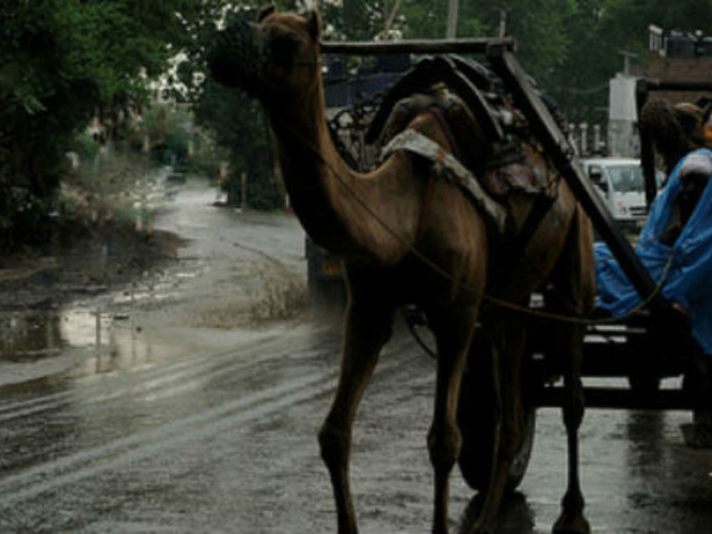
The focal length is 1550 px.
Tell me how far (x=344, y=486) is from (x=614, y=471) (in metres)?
3.41

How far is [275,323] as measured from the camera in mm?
20493

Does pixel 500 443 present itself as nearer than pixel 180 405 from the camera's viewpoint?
Yes

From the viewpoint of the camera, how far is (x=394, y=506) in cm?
880

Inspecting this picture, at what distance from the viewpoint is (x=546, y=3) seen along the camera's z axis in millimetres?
75060

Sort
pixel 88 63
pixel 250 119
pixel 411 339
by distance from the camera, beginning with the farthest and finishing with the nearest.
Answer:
pixel 250 119
pixel 88 63
pixel 411 339

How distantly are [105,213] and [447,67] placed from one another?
98.9ft

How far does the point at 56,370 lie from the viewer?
16132 mm

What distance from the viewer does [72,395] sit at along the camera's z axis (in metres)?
14.1

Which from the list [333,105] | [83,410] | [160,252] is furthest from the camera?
[160,252]

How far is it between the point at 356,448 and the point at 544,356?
1.92m

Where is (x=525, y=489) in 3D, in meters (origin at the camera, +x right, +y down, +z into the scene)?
(1.04, 1.37, 9.49)

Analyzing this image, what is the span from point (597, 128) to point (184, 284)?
28.8 meters

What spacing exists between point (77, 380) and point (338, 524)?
8482 millimetres

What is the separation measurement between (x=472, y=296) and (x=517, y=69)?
1.27 metres

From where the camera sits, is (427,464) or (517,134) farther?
(427,464)

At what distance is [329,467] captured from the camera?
7.09 metres

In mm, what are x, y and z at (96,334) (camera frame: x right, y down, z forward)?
(-3191, 834, 19039)

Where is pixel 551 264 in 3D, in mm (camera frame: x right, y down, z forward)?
(1080, -15, 8539)

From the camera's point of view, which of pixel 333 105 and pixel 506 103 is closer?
pixel 506 103

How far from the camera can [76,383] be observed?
14950 millimetres

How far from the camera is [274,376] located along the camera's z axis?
15.1 metres

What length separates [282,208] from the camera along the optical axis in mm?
63680
